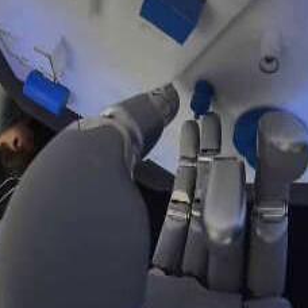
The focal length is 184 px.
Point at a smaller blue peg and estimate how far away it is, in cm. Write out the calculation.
Position in the image: (202, 93)
Opposite edges: (197, 118), (206, 81)
Size in pixels = √((206 − 197)² + (118 − 81)²) = 38 px
Real size ≈ 2.4 cm
Depth = focal length × real size / size in pixels = 184 × 2.4 / 38 = 11.6 cm
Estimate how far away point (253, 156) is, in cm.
13.5
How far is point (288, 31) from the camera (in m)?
0.06
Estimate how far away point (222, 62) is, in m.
0.10
